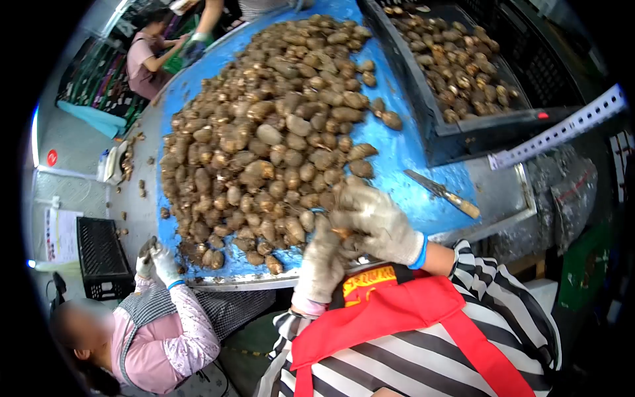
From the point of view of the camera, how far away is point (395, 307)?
206mm

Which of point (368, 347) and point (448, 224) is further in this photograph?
point (448, 224)

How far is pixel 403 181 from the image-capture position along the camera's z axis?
1.450ft

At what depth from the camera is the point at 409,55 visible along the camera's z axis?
234 mm

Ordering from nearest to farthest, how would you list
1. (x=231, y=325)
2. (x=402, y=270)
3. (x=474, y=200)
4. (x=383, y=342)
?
1. (x=383, y=342)
2. (x=402, y=270)
3. (x=474, y=200)
4. (x=231, y=325)

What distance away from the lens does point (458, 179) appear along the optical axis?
0.408 m

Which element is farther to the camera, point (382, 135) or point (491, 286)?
point (382, 135)

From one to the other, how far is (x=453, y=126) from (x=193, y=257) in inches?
31.56

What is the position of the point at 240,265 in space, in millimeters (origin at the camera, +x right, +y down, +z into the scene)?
(-264, 188, 523)

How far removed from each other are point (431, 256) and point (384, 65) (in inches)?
19.73

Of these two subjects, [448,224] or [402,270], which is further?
[448,224]

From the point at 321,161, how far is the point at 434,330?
0.367 m

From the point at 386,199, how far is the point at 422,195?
0.161m

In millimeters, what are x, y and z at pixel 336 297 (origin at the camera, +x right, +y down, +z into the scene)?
(10, 176, 343)

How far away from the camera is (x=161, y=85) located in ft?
3.645

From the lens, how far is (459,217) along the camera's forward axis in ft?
1.312

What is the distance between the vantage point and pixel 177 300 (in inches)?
15.63

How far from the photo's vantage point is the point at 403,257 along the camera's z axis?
0.959ft

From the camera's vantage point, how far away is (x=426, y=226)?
0.423m

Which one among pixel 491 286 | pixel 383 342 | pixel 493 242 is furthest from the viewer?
pixel 493 242

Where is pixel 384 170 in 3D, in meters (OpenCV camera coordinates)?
(0.122, -0.071, 0.457)

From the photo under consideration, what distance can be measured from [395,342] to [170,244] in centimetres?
84.4

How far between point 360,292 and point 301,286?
102 millimetres
